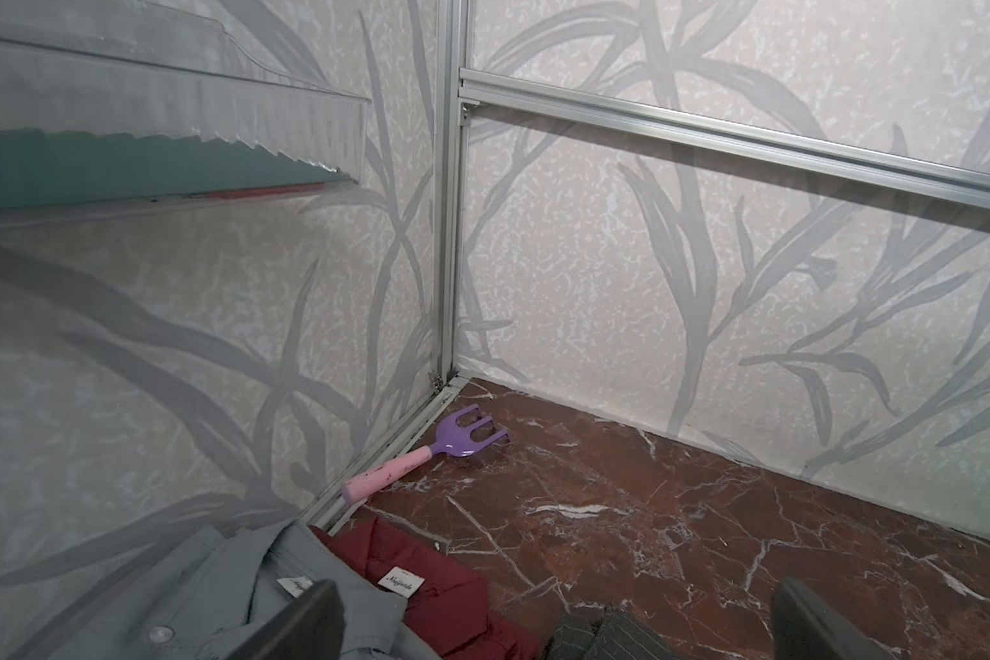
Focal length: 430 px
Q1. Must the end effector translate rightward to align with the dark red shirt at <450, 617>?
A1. no

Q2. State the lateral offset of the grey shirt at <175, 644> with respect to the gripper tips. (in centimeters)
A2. left: 24.0

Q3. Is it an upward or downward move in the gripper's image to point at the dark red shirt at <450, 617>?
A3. down

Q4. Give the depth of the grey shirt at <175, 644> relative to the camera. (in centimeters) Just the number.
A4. 27.4

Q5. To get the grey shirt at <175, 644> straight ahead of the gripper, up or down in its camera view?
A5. down

